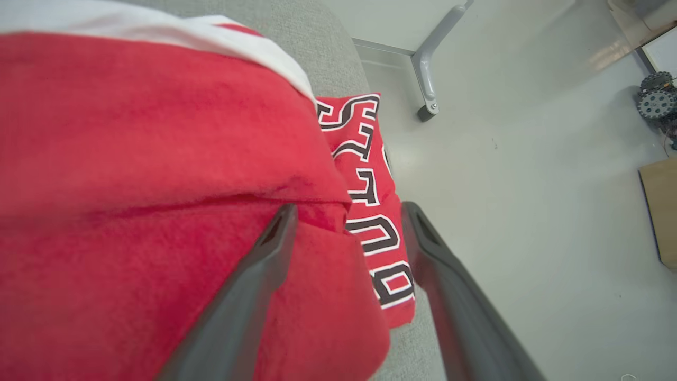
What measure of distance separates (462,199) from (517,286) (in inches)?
11.79

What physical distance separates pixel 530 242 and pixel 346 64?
92.1 cm

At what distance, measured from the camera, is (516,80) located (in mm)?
1113

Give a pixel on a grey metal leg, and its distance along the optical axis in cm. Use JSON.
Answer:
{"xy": [424, 54], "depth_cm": 79.1}

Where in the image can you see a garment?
(158,159)

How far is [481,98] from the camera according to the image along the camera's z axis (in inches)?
38.42

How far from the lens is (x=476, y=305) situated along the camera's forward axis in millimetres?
65

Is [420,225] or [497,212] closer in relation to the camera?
[420,225]

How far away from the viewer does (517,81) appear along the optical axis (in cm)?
111.3

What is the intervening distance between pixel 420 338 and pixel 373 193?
0.11 metres

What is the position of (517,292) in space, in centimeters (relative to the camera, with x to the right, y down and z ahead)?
(52.4, 29.7, 76.4)

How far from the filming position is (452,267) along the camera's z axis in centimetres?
7.6

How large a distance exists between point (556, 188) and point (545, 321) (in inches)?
20.09

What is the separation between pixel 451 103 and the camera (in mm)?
908

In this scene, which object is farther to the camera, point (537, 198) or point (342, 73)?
point (537, 198)

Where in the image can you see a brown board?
[661,207]

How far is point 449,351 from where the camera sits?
6.4cm

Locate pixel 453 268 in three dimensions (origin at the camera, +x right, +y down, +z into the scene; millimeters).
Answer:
(33, 22, 76)

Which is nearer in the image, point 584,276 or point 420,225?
point 420,225

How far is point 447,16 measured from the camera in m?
0.72
